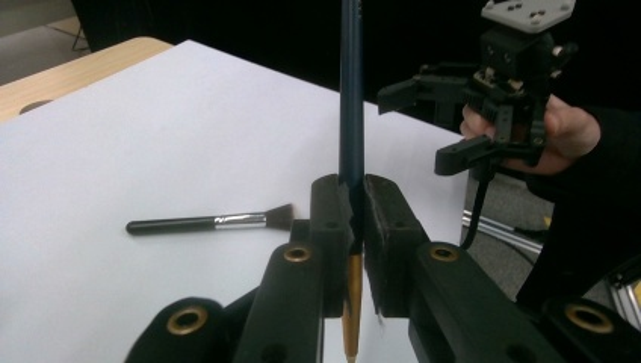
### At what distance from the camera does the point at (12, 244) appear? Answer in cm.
The camera is 26.0 cm from the point at (12, 244).

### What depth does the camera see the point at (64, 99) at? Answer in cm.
Maybe 39.9 cm.

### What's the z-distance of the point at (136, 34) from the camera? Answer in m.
The depth is 1.342 m.

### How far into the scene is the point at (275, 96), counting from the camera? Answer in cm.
I'd say 48.3 cm.

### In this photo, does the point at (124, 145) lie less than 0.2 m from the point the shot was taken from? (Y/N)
N

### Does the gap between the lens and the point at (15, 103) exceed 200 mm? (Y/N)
Y

